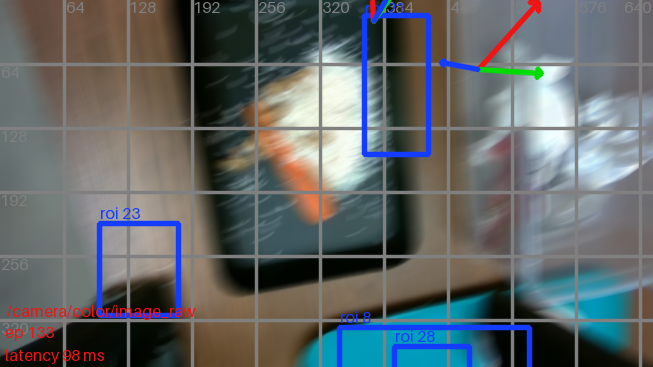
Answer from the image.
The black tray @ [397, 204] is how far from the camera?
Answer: Its depth is about 13.8in.
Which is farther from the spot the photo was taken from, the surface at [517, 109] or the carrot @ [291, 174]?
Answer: Farther: the carrot @ [291, 174]
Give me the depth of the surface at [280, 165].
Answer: About 12.0in from the camera.
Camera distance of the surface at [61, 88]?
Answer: Estimated at 11.0in.
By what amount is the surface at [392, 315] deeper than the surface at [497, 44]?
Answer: by 2.6in
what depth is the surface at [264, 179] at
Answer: Roughly 12.7in.
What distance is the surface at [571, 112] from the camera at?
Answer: It's roughly 12.7in from the lens.
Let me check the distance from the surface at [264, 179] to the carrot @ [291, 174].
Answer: Around 1.3in, point to point.
